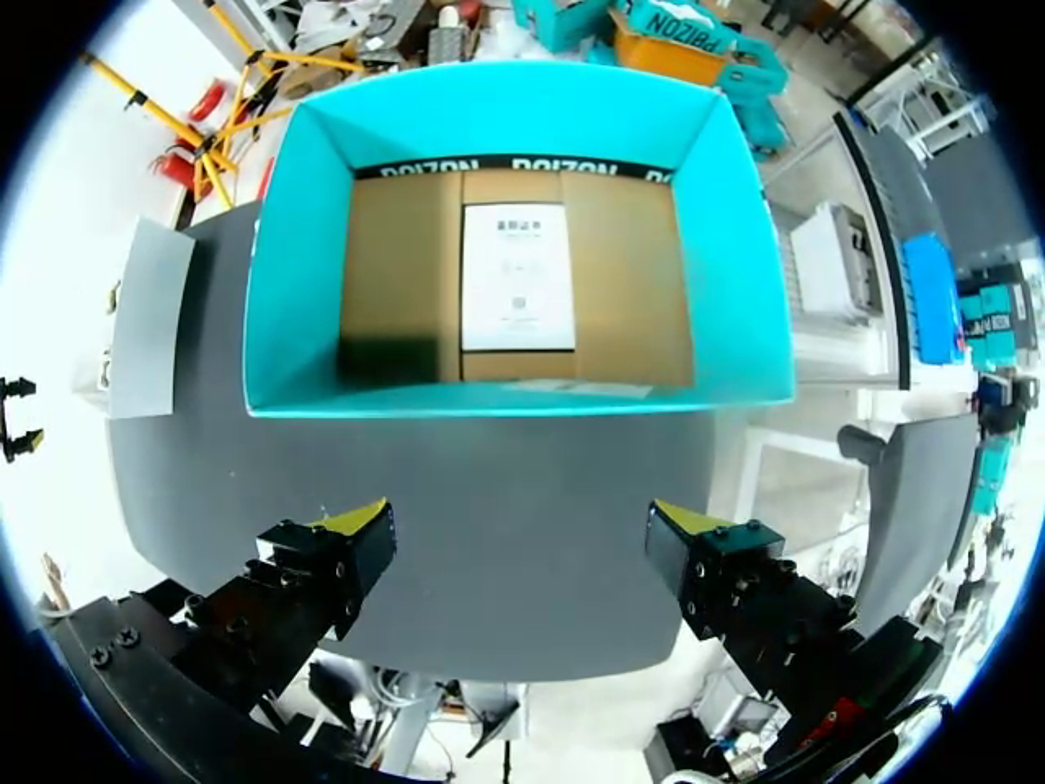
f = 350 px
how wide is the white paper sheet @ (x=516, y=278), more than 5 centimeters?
Yes

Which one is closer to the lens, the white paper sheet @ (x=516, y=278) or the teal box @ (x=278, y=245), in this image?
The teal box

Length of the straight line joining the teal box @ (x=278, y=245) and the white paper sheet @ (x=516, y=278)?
23.4 centimeters

